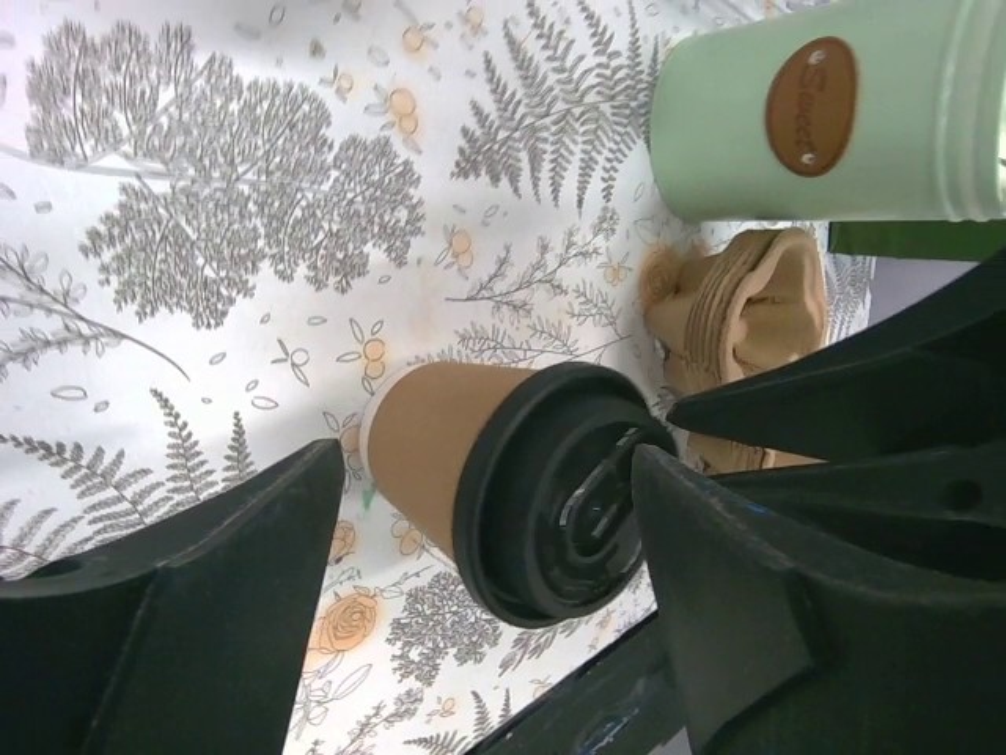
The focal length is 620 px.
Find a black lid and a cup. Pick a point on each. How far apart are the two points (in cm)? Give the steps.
Black lid: at (546, 535), depth ≈ 17.8 cm
Cup: at (505, 460), depth ≈ 17.6 cm
Gap in the image plane ≈ 2.5 cm
Depth gap = 17.8 - 17.6 = 0.2 cm
Total distance = sqrt(gap in the image plane^2 + depth gap^2) = sqrt(2.5^2 + 0.2^2) = 2.5 cm
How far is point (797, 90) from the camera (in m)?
0.276
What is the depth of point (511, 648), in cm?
34.3
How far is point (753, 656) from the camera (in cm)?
8.2
